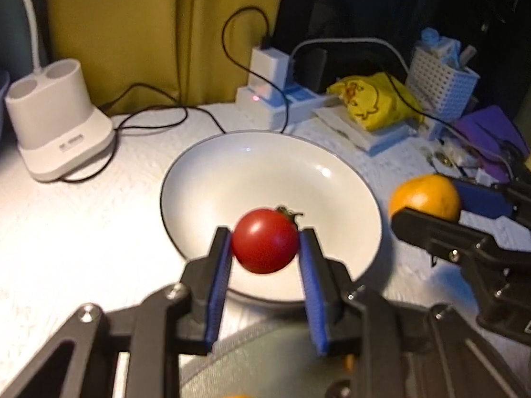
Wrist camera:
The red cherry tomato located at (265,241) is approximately 1 in in width.
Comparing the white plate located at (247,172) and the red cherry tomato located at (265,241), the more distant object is the white plate.
